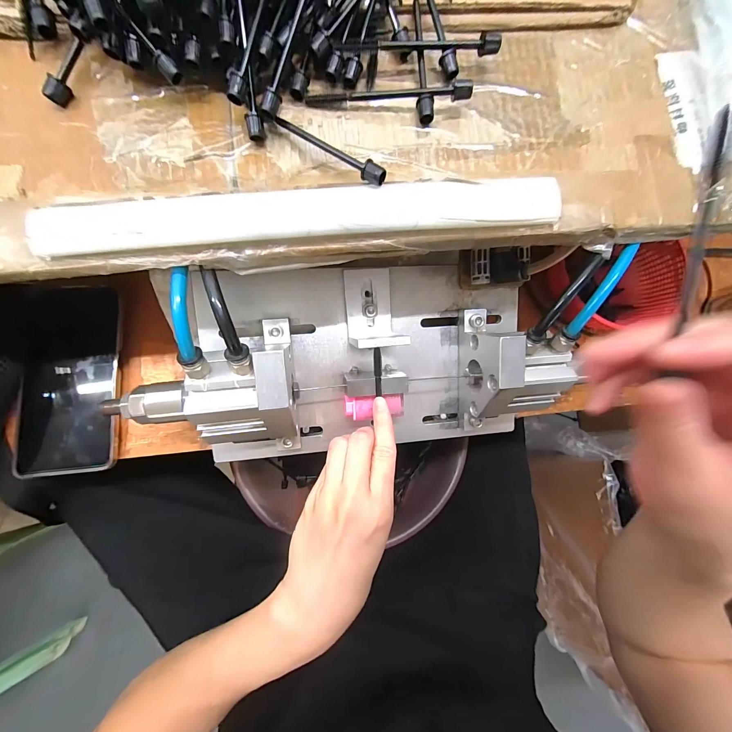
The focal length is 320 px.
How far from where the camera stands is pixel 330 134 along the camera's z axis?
0.652 feet

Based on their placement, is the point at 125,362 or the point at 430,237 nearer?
the point at 430,237

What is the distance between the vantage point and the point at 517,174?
0.20 metres

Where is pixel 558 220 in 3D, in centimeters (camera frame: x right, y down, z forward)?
(11.8, -8.9, 19.6)

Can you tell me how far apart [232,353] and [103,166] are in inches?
5.04

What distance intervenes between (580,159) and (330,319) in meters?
0.20

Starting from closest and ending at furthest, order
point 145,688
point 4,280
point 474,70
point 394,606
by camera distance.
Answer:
1. point 4,280
2. point 474,70
3. point 145,688
4. point 394,606

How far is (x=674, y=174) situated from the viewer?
0.21 metres

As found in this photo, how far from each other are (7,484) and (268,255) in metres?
0.31

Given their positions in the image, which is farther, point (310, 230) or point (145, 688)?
point (145, 688)

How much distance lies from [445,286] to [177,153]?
0.688 ft

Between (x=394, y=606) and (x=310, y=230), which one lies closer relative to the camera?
(x=310, y=230)

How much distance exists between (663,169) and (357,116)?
20.7 cm

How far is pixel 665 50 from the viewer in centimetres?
22.4

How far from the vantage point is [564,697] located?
707 mm

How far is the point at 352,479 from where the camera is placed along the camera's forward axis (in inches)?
8.50

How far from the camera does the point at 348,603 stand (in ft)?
0.66

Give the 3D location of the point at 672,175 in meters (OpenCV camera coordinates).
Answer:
(0.205, -0.127, 0.214)

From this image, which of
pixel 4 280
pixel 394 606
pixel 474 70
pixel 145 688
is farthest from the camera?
pixel 394 606

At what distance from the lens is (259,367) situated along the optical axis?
0.20 metres

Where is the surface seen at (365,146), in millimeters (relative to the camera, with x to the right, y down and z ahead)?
(0, -136, 199)

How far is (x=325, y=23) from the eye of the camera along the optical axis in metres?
0.19

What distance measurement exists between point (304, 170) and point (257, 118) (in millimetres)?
36
